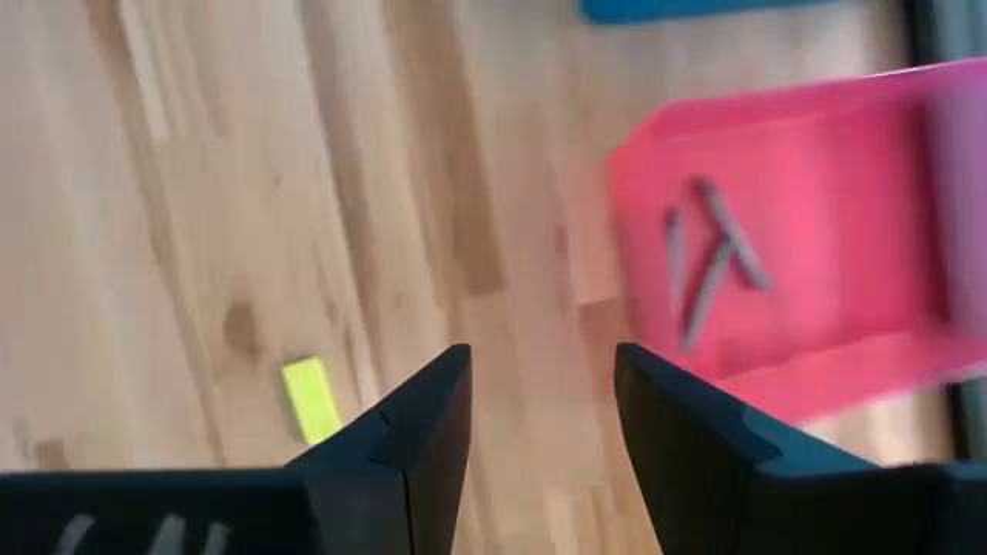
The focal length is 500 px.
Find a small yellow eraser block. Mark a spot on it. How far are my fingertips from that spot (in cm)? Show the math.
Where the fingertips would meet: pixel (551, 364), depth ≈ 10.9 cm
Small yellow eraser block: pixel (306, 380), depth ≈ 28.0 cm
Forward = object depth - fingertip depth = 28.0 - 10.9 = 17.1 cm
Right of the fingertips ≈ -12.1 cm
Down from the fingertips ≈ 3.8 cm
Straight-line distance = √(forward² + right² + down²) = √(17.1² + (-12.1)² + 3.8²) = 21.3 cm
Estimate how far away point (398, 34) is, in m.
0.286
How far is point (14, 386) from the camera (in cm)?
24.9
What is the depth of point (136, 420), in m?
0.262
